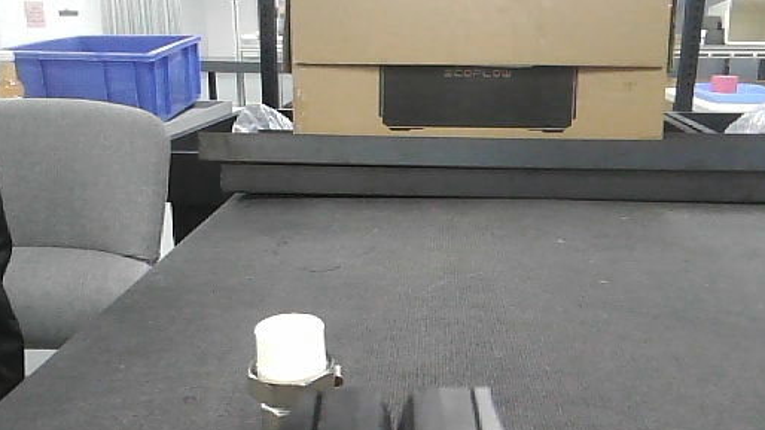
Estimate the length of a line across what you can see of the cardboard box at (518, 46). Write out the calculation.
Actual size: about 46.9 cm
Opposite edges: (292, 46), (669, 46)
Apparent size = 669 - 292 = 377 px
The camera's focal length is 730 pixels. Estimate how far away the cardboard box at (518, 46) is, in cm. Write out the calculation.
Distance = focal length * actual size / apparent size = 730 * 46.9 / 377 = 90.8 cm
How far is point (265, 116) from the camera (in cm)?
131.0
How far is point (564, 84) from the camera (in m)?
0.920
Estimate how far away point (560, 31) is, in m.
0.900
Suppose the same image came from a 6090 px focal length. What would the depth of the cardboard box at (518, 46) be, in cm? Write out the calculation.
Distance = focal length * actual size / apparent size = 6090 * 46.9 / 377 = 757.6 cm
